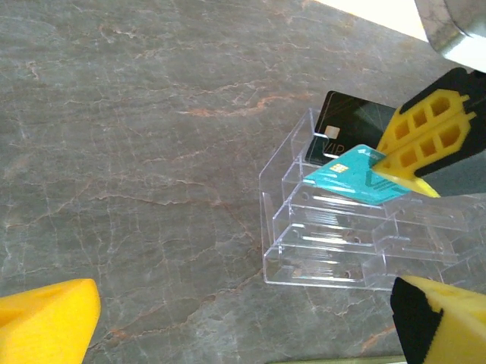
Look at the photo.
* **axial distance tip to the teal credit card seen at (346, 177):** 12.0 cm
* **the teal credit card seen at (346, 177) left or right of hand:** Right
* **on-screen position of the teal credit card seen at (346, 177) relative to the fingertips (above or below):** Above
